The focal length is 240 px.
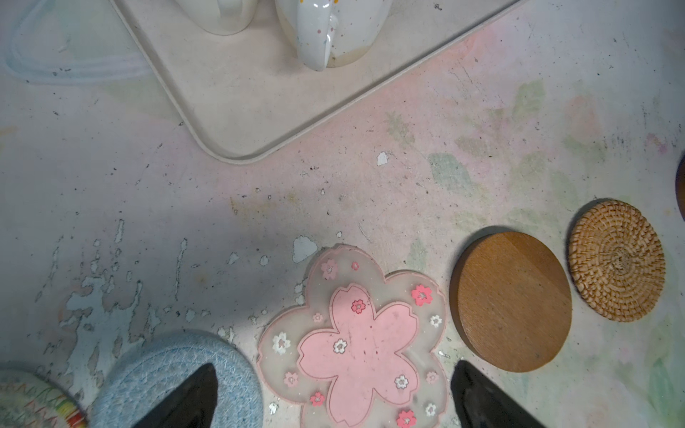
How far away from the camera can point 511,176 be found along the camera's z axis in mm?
230

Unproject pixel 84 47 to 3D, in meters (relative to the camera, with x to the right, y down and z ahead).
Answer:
(-0.193, -0.133, 0.186)

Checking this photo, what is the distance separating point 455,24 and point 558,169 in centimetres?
16.8

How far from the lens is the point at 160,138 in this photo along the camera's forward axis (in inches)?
7.37

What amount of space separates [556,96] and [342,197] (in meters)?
0.25

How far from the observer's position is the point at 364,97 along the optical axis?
0.20 m

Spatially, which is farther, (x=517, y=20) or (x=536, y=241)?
(x=517, y=20)

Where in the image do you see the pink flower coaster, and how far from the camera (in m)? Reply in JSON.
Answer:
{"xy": [356, 348], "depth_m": 0.193}

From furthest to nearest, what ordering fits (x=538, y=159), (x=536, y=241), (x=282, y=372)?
(x=538, y=159), (x=536, y=241), (x=282, y=372)

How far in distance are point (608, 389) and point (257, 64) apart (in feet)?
1.38

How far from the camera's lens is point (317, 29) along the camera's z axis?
12.9 centimetres

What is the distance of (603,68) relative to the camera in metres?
0.26

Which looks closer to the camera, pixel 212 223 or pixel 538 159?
pixel 212 223

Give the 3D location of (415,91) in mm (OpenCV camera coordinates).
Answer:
(75, -120, 223)

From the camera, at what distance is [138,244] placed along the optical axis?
7.03 inches

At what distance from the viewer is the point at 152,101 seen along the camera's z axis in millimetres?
189

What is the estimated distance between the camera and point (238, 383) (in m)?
0.17

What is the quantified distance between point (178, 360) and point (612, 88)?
47.9cm
